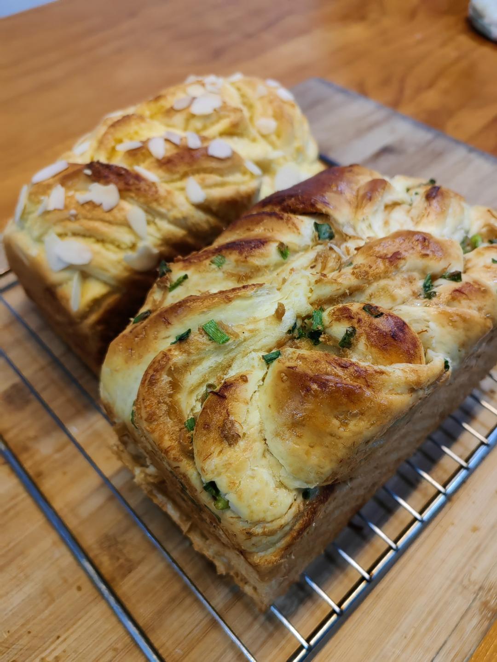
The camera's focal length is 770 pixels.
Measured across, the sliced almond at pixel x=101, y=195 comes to 1.3 cm.
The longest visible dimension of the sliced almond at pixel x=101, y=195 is 2.1 cm.
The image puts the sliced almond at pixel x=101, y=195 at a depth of 37.0 cm.
